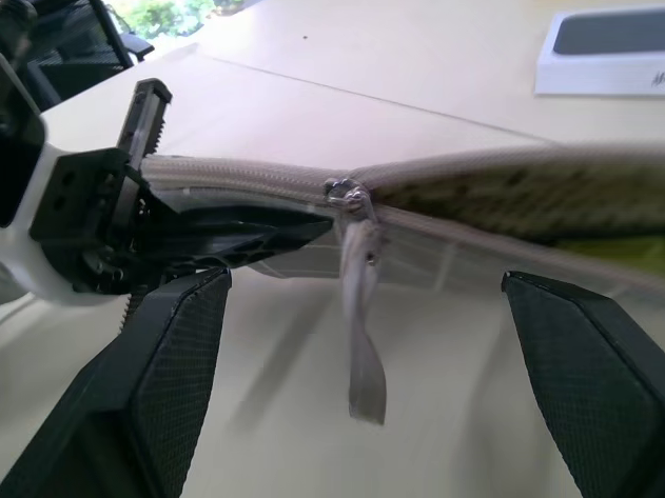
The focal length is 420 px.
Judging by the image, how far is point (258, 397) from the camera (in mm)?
181

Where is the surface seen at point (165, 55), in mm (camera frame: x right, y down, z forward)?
(-242, -282, 597)

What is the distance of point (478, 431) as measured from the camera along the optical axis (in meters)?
0.143

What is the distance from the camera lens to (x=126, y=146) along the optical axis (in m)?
0.170

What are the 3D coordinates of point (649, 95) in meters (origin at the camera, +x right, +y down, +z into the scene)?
(0.202, -0.098, 0.266)

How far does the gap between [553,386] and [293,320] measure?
0.139 meters

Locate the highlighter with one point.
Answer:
[622,252]

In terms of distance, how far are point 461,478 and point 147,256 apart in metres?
0.136

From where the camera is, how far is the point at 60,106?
54.3 cm

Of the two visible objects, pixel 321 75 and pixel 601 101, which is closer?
pixel 601 101

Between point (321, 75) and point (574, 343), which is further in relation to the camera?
point (321, 75)

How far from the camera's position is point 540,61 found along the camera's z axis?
0.297 metres

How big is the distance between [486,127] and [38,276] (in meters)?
0.269

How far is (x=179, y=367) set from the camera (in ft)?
0.230

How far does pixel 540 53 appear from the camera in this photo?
1.089 feet

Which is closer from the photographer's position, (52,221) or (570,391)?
(570,391)

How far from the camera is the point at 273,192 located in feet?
0.376

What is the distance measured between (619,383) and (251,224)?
0.105m
